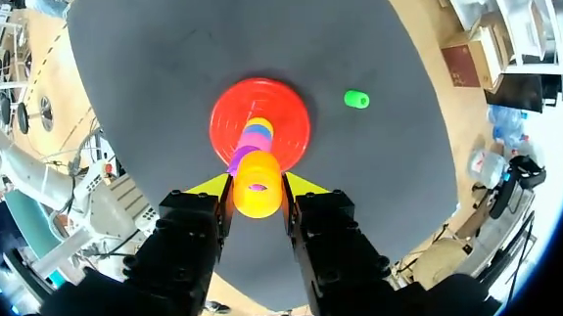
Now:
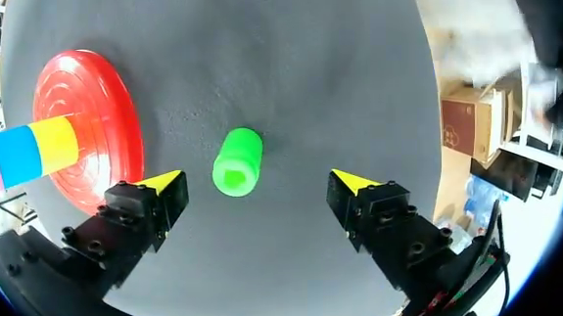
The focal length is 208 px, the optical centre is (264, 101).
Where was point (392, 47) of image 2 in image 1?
[396, 43]
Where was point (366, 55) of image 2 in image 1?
[387, 50]
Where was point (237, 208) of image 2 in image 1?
[359, 129]
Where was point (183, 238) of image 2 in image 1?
[335, 162]
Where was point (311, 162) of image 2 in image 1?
[381, 98]
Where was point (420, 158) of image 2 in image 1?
[423, 86]
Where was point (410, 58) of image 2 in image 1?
[404, 45]
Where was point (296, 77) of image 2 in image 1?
[367, 66]
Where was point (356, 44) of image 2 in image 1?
[383, 47]
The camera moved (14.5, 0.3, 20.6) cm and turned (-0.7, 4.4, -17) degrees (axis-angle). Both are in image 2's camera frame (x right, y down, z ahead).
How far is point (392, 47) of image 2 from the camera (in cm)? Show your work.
Match in image 1: (396, 43)
Lens distortion: too large to triangulate
Estimated depth ≈ 13.7 cm
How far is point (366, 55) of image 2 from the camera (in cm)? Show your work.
Match in image 1: (387, 50)
Lens distortion: too large to triangulate
Estimated depth ≈ 13.9 cm
